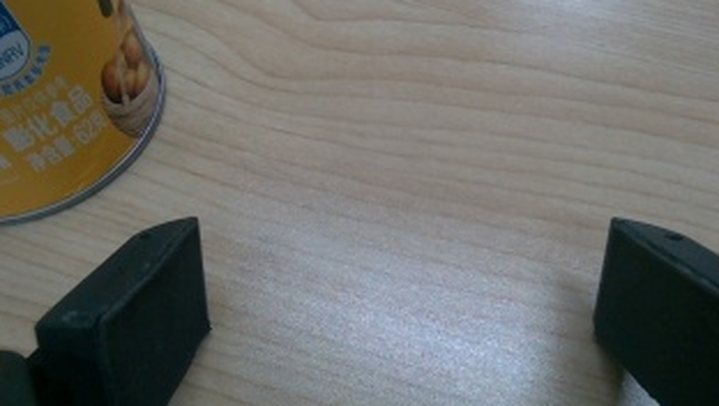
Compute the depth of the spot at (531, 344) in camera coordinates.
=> 10.0 cm
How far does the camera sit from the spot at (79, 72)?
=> 9.9 cm
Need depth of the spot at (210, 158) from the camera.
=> 12.2 cm
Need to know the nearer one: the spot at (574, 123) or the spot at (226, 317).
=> The spot at (226, 317)
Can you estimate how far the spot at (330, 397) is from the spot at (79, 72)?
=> 8.1 cm
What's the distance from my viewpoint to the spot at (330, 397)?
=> 9.5 cm
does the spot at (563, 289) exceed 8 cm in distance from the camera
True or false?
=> True
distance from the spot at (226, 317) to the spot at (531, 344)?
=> 6.2 cm
